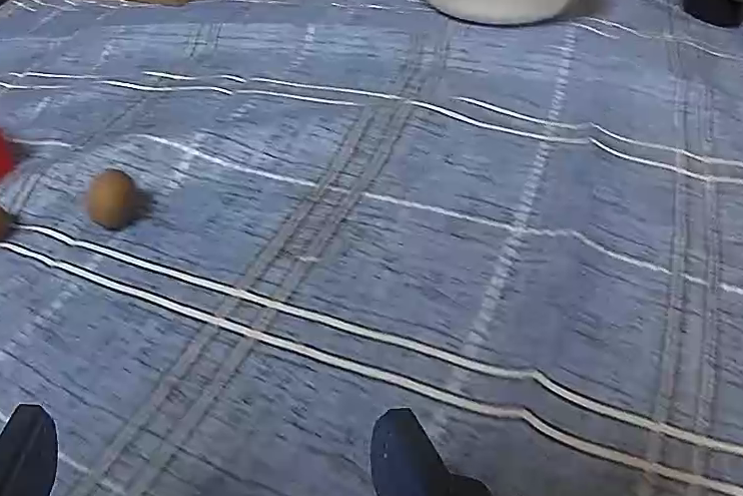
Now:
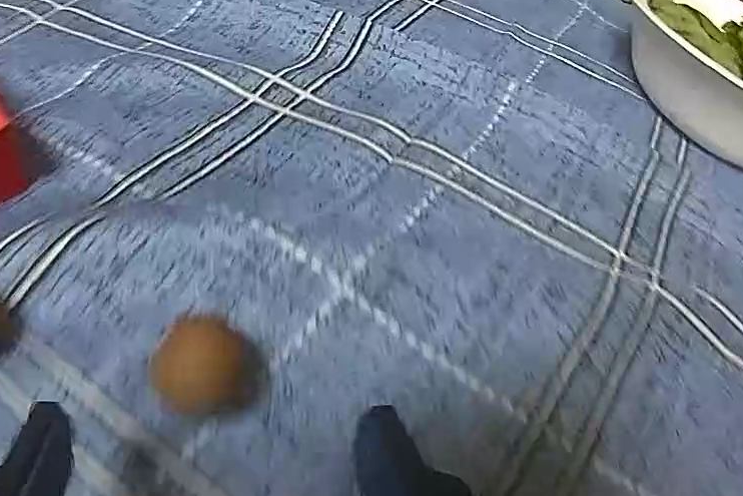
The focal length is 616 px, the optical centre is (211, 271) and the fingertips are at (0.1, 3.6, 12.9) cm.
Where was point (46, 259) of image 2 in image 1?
[28, 187]
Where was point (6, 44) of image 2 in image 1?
out of view
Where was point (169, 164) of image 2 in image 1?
[99, 132]
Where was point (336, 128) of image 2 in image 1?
[197, 87]
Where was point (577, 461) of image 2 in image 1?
[351, 197]
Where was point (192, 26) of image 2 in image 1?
[107, 61]
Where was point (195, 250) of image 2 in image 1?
[109, 157]
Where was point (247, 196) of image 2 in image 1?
[141, 131]
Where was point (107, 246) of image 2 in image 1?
[62, 171]
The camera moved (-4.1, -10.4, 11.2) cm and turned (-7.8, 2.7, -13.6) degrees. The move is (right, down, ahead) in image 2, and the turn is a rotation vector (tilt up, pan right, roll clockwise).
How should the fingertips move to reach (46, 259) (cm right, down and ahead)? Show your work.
In image 1: (28, 187)
Lens distortion: small
Corrected for the turn = (28, 187) rotated by (7.8, -2.7, 13.6) degrees = (26, 51)
Parallax in y = 51 − 259 = -208 px
Pixels from centre = 51 − 271 = -220 px
Depth = (focal length × move down − pixels from centre × move ahead) / parallax = (616 × (-10.4) − (-220) × 11.2) / (-208) = (-6406.4 − (-2464)) / (-208) = -3942.4 / (-208) = 19.0 cm
Right of the camera = (x − centre x) × depth / focal length = (46 − 211) × 19.0 / 616 = -5.1 cm
Down from the camera = (y − centre y) × depth / focal length = (259 − 271) × 19.0 / 616 = -0.4 cm
Offset = (right, down, depth) − fingertips = (-5.1, -0.4, 19.0) − (0.1, 3.6, 12.9) = (-5.2, -4.0, 6.1) cm
Would the fingertips close on that exact spot? no
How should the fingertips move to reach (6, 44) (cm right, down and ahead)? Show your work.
In image 1: out of view, so can't triangulate
Estimated depth ≈ 28.6 cm
Right of the camera ≈ -10.4 cm
Down from the camera ≈ -11.5 cm
Offset = (right, down, depth) − fingertips = (-10.4, -11.5, 28.6) − (0.1, 3.6, 12.9) = (-10.5, -15.1, 15.7) cm
Would the fingertips close on that exact spot? no
